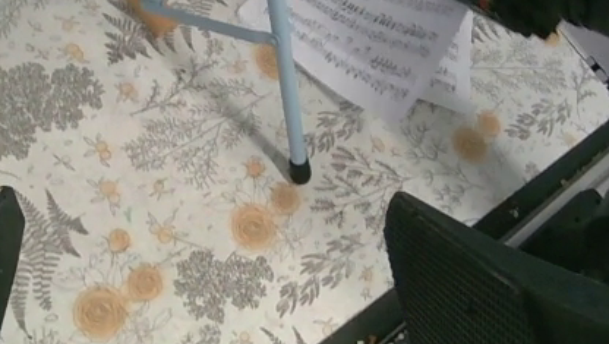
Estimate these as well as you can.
Q1. I'd like to know how much farther the point at column 551, row 51 is than the point at column 413, row 98 from where the camera is.
A1. The point at column 551, row 51 sits 17.3 cm further back.

Q2. Is the point at column 183, row 150 in front of the point at column 374, row 111, as seen from the camera?
A2. Yep.

Q3. How far does the camera sit from the point at column 520, row 18?
A3. Estimated at 51.8 cm.

Q4. Tell me how far into the scene the point at column 125, row 293 sits, measured from the camera.
A4. It's roughly 48.2 cm from the lens.

